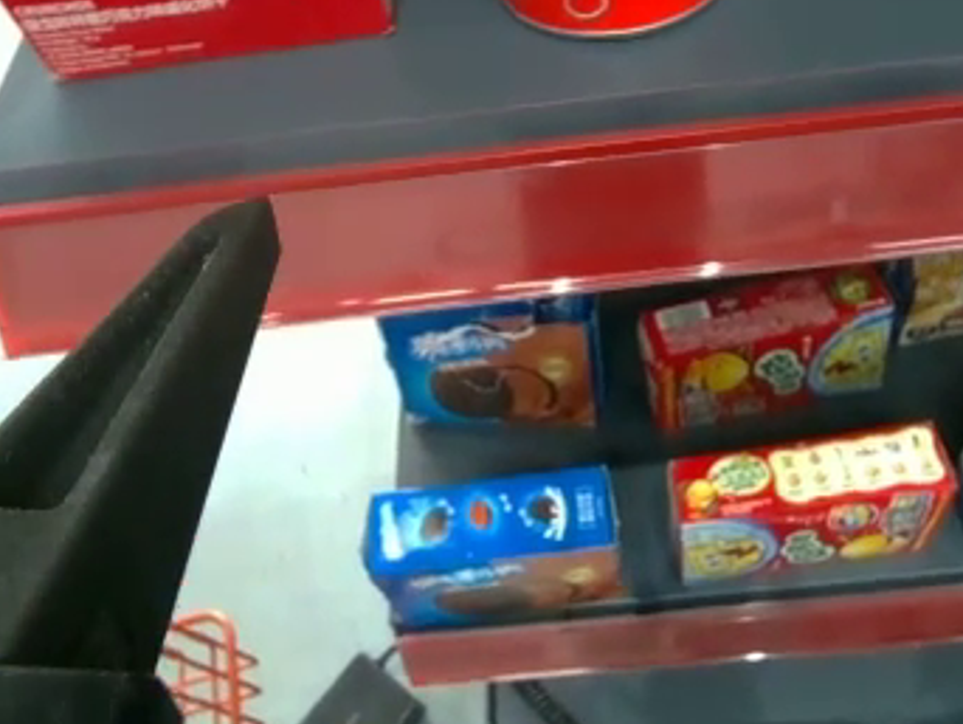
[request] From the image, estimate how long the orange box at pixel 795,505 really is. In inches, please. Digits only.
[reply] 6.0
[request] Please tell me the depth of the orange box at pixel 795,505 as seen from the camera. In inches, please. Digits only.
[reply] 19.7
